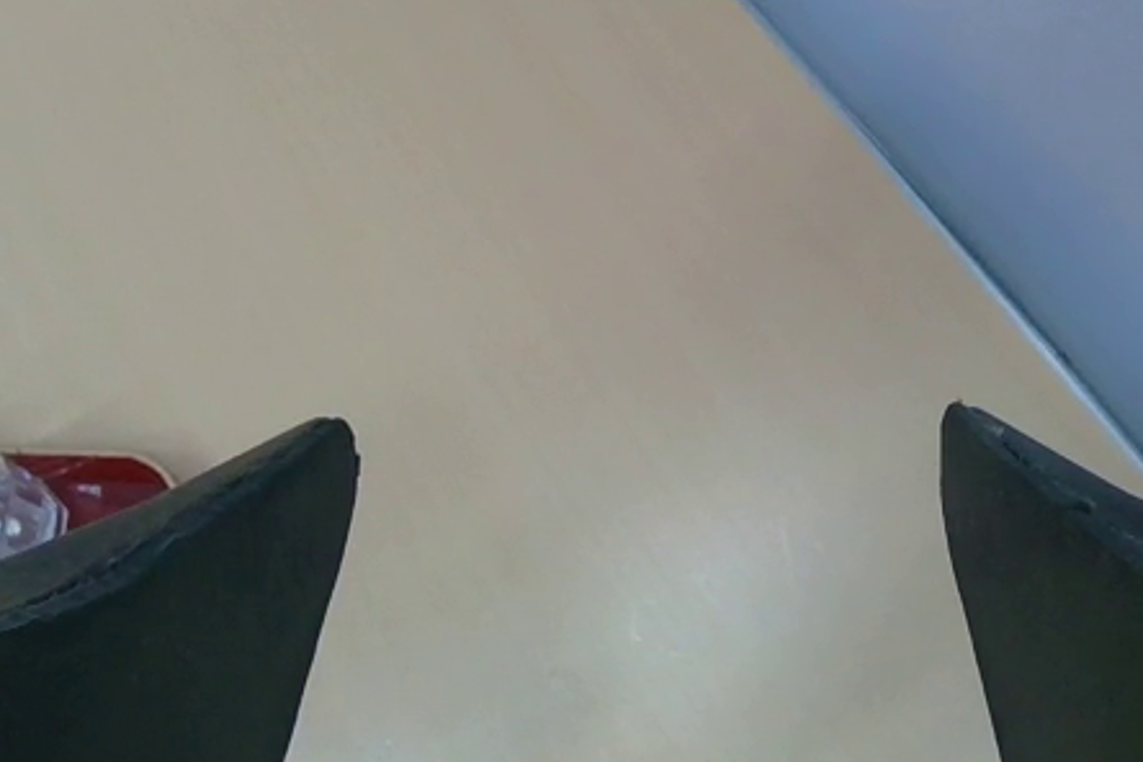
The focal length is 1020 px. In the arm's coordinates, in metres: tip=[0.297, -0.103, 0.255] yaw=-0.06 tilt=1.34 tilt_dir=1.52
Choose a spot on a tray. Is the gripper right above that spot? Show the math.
Tray: at (96, 474)
Spot straight below the gripper: (697, 656)
Error right in the picture ≈ -0.217 m
Error up in the picture ≈ 0.063 m
Picture right, in the arm's axes = (cos(yaw), sin(yaw)) = (cos(-0.06), sin(-0.06)) = (0.998, -0.060)
Picture up, in the arm's axes = (-sin(yaw), cos(yaw)) = (0.060, 0.998)
Move = error right * picture right + error up * picture up = -0.217 * (0.998, -0.060) + 0.063 * (0.060, 0.998) = (-0.213, 0.076) m
Target = tip + move = (0.297, -0.103) + (-0.213, 0.076) = (0.084, -0.027) m
Distance to move = sqrt((-0.213)^2 + 0.076^2) = 0.226 m
Lined up (within 0.02 m)? 0.226 >= 0.02, so no
